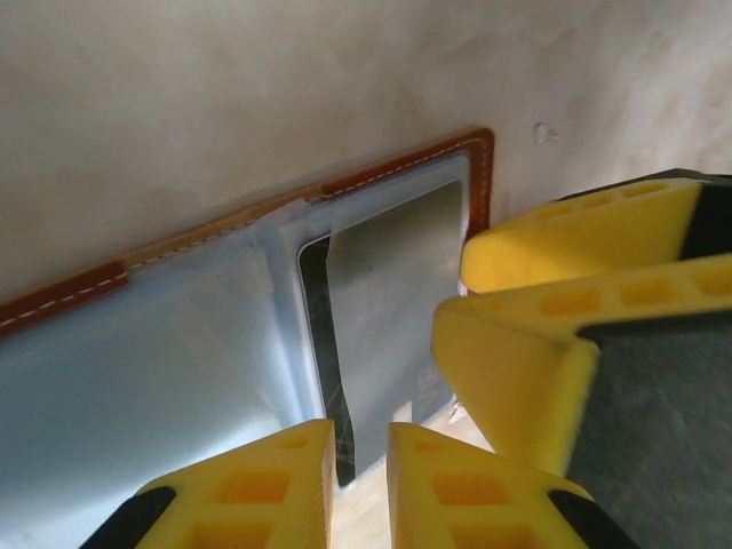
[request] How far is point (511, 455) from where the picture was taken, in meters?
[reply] Estimated at 0.081 meters.
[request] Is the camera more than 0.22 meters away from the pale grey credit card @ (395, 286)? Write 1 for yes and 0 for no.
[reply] 0
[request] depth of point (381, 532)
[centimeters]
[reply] Around 19.4 centimeters.
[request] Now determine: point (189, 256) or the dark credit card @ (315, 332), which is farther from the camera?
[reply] the dark credit card @ (315, 332)
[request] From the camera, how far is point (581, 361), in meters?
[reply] I'd say 0.066 meters.
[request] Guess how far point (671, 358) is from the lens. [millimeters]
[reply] It's 61 millimeters away.
